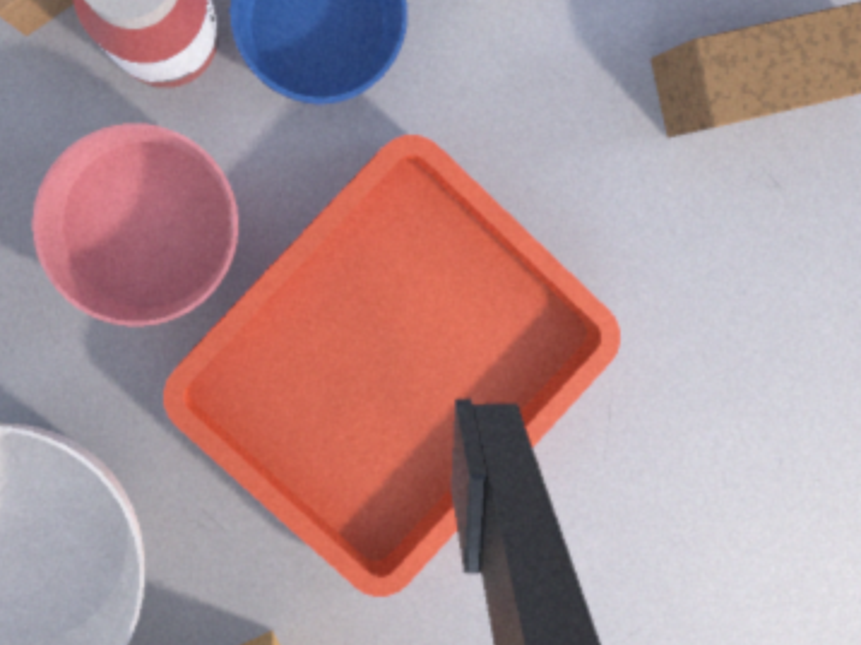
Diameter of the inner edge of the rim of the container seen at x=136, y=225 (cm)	7.1
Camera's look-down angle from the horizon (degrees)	78
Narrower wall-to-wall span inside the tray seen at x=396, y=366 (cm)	10.8
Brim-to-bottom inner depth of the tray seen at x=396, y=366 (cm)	1.7
